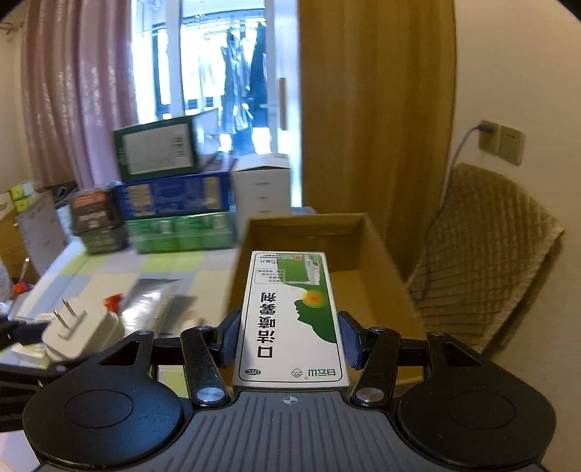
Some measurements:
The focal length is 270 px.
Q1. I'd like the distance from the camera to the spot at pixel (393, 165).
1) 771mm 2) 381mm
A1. 1

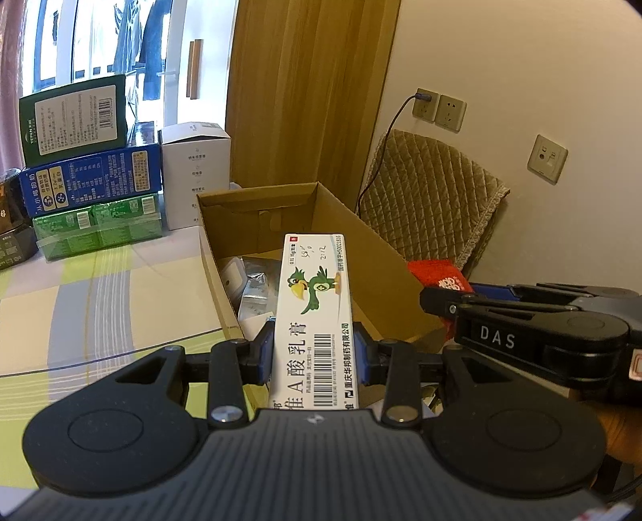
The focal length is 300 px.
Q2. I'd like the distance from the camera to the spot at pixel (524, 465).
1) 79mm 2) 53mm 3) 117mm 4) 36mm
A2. 4

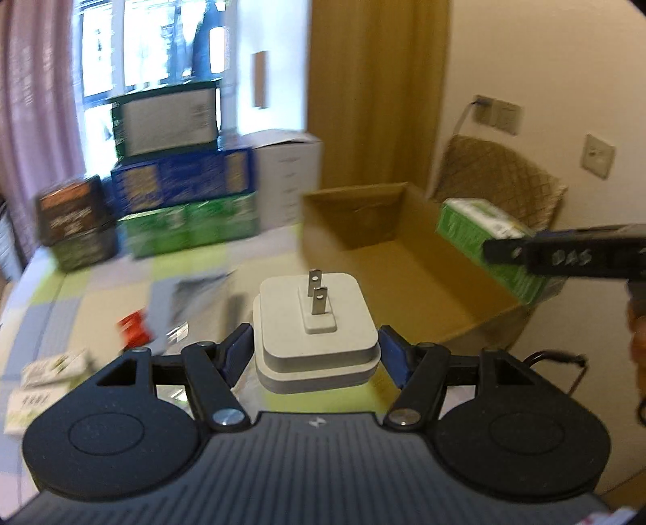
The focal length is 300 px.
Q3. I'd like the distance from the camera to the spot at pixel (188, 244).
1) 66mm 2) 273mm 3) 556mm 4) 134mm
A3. 3

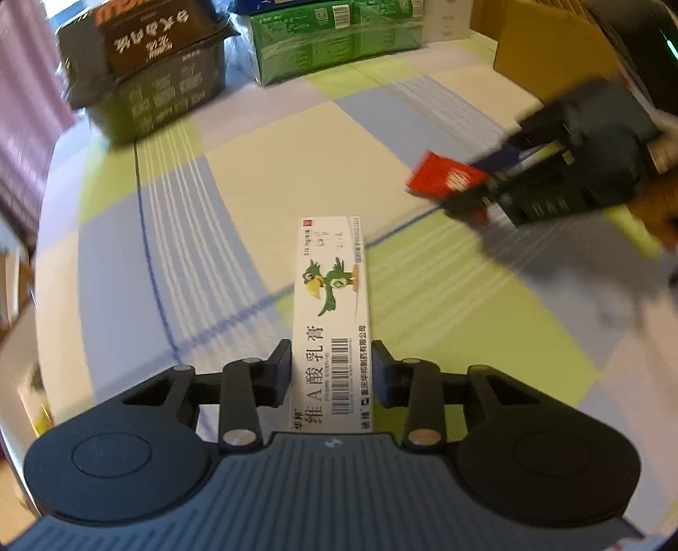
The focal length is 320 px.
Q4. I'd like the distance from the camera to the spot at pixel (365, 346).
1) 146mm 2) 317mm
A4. 1

